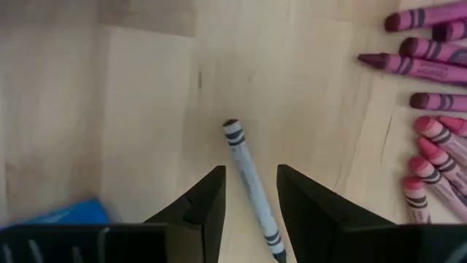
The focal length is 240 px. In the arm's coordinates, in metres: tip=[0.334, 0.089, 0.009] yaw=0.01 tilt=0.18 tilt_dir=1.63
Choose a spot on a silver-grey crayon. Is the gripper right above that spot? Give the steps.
Silver-grey crayon: at (252, 189)
Where the gripper would land: (252, 163)
Error right in the picture ≈ 0.000 m
Error up in the picture ≈ -0.015 m
Picture right, in the arm's axes = (cos(yaw), sin(yaw)) = (cos(0.01), sin(0.01)) = (1.000, 0.010)
Picture up, in the arm's axes = (-sin(yaw), cos(yaw)) = (-0.010, 1.000)
Move = error right · picture right + error up · picture up = 0.000 · (1.000, 0.010) + (-0.015) · (-0.010, 1.000) = (0.000, -0.015) m
New position = tip + move = (0.334, 0.089) + (0.000, -0.015) = (0.334, 0.074) m
Distance to move = √(0.000² + (-0.015)²) = 0.015 m
Lined up (within 0.02 m)? 0.015 < 0.02, so yes
